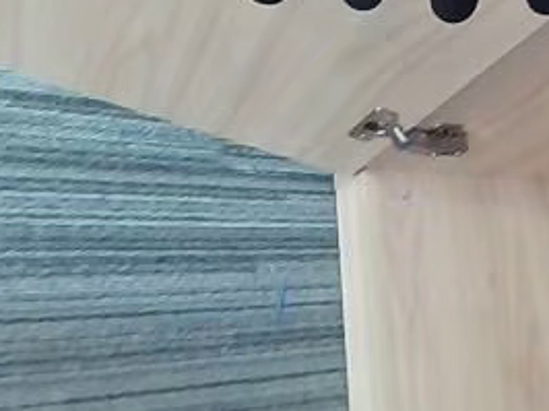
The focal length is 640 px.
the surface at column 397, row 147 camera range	498 millimeters
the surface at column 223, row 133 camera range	531 millimeters
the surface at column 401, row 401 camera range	497 millimeters
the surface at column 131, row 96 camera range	500 millimeters
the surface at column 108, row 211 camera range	539 millimeters
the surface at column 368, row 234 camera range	536 millimeters
